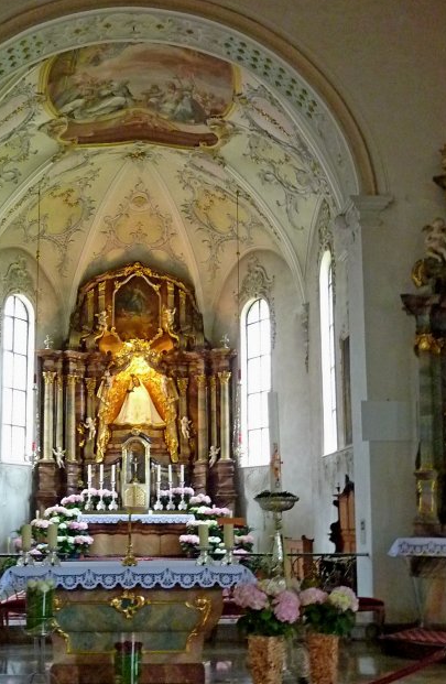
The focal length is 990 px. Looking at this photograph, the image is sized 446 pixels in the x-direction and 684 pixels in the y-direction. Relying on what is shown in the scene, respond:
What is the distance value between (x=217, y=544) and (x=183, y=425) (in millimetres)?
6761

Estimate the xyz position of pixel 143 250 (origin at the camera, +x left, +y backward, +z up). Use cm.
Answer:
(199, -2476, 230)

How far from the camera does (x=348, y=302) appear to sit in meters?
15.1

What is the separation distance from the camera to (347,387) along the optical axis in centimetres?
1763

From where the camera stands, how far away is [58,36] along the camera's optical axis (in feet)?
48.4

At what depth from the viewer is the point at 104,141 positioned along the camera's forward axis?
20.6 m

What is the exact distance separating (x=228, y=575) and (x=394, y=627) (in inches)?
175

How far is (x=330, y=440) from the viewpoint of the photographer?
64.1ft

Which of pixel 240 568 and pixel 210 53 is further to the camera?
pixel 210 53

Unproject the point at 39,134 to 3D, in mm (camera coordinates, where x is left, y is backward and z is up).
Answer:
(3689, -19663, 4154)

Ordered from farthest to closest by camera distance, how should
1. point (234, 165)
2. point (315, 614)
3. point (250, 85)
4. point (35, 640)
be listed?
point (234, 165) > point (250, 85) > point (35, 640) > point (315, 614)

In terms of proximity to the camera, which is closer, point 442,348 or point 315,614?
point 315,614

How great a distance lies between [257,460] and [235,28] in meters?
11.4

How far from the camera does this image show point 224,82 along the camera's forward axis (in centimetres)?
1803

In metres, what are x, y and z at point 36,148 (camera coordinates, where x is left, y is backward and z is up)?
(3.82, -20.14, 3.98)

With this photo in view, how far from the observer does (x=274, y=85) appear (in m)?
15.1

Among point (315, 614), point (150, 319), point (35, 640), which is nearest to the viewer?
point (315, 614)

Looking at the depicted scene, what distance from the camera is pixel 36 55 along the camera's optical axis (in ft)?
48.8

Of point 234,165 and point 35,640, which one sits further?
point 234,165

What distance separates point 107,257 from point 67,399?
3780 mm

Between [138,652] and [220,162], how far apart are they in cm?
1409

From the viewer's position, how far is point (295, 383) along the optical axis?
71.6 ft

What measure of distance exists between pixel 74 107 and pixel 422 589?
11.4 metres
